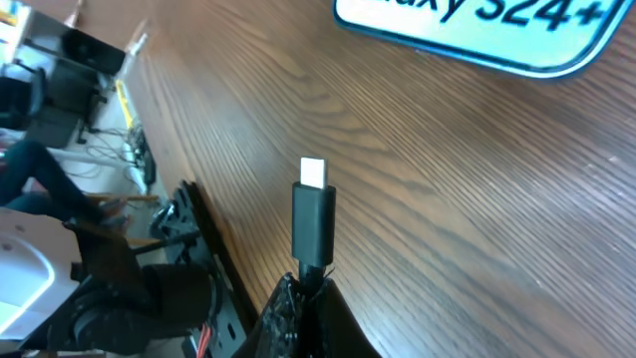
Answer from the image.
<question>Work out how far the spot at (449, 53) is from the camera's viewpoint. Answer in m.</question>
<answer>0.247</answer>
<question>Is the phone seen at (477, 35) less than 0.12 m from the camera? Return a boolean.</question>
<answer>False</answer>
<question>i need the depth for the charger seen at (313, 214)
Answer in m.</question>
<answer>0.085</answer>
